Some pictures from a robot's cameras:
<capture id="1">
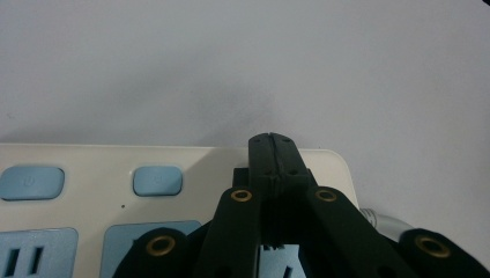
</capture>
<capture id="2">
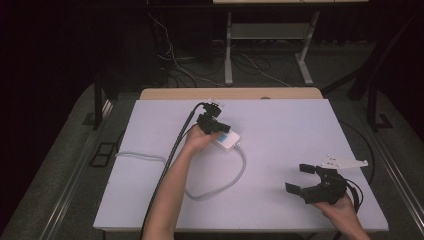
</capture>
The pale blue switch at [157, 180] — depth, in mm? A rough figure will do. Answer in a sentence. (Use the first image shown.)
The pale blue switch at [157, 180] lies at roughly 100 mm from the camera.
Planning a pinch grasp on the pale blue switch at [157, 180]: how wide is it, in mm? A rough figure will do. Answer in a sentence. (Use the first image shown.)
Edge to edge, the pale blue switch at [157, 180] spans 12 mm.
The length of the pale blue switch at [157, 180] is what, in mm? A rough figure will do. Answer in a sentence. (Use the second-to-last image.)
Measured end to end, the pale blue switch at [157, 180] is approximately 18 mm.
